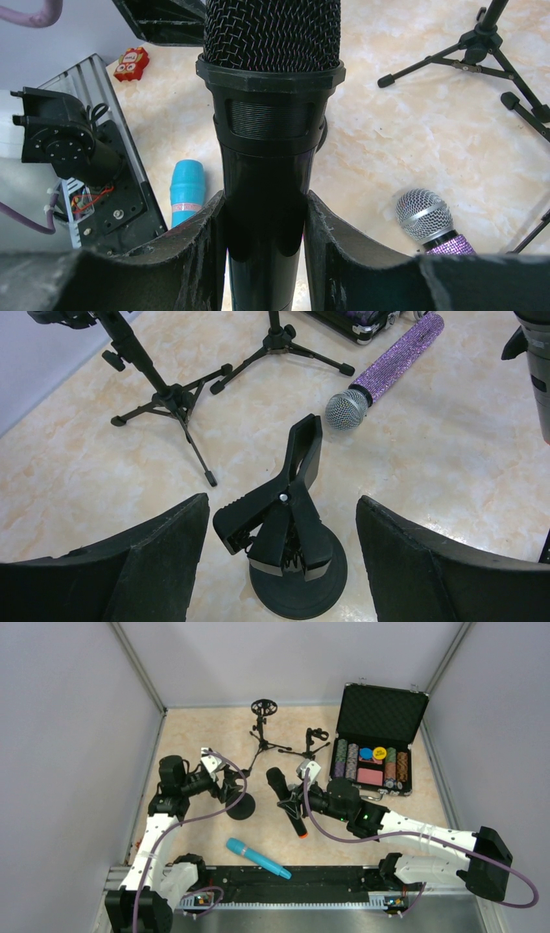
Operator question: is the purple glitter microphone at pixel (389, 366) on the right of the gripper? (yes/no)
yes
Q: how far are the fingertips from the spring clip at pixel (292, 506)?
around 3.0 cm
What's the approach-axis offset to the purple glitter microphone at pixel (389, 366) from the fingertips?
around 26.2 cm
